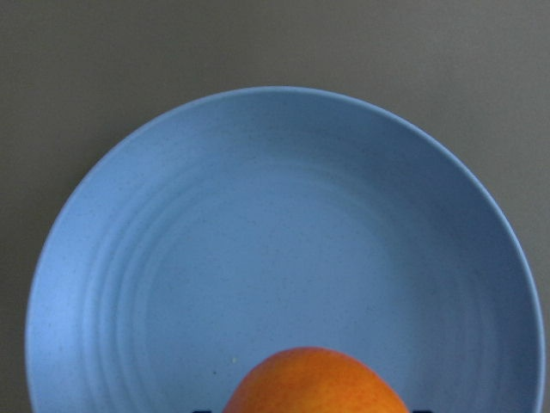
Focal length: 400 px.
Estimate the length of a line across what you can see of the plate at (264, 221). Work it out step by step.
True size: about 21.3 cm
Opposite edges: (43, 249), (521, 249)
Size in pixels = 521 - 43 = 478 px
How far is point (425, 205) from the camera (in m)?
0.188
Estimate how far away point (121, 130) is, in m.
0.215
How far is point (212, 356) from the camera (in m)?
0.201
